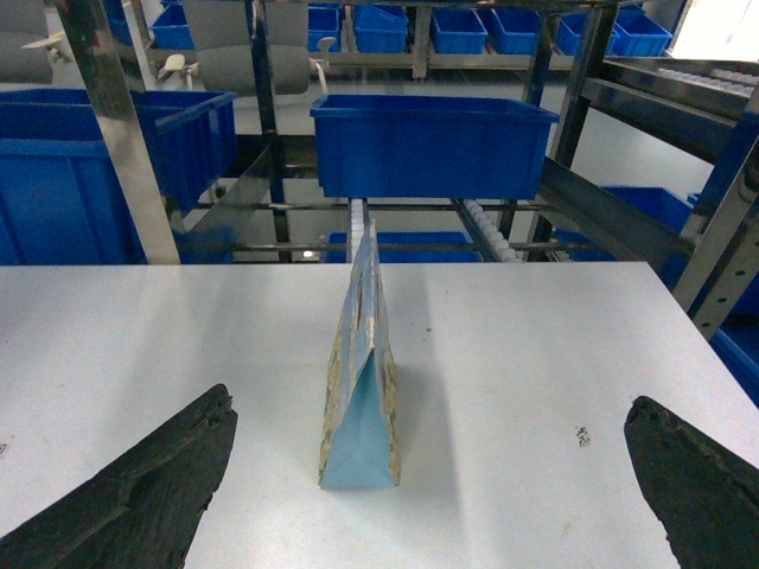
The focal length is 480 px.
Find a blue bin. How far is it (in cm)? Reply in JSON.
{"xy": [383, 145], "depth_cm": 88.4}
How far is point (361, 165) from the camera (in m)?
0.903
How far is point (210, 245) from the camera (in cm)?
68.0
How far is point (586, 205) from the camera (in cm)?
88.1
